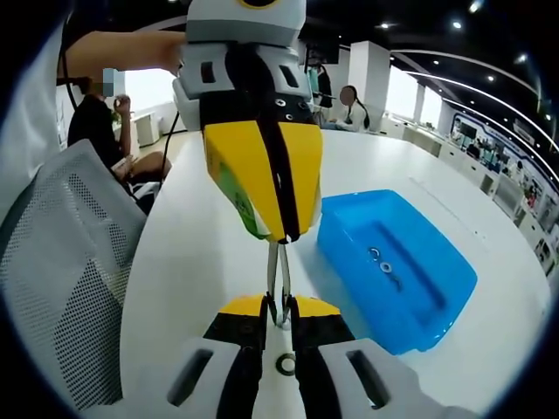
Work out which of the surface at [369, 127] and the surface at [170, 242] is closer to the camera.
the surface at [170, 242]
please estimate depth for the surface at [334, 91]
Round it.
357 cm
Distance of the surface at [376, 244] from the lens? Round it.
20 cm
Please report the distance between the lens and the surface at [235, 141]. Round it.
6 cm
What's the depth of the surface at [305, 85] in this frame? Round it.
9 cm
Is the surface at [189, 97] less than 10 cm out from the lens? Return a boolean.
true
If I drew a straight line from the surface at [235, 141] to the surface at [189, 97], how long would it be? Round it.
4 cm
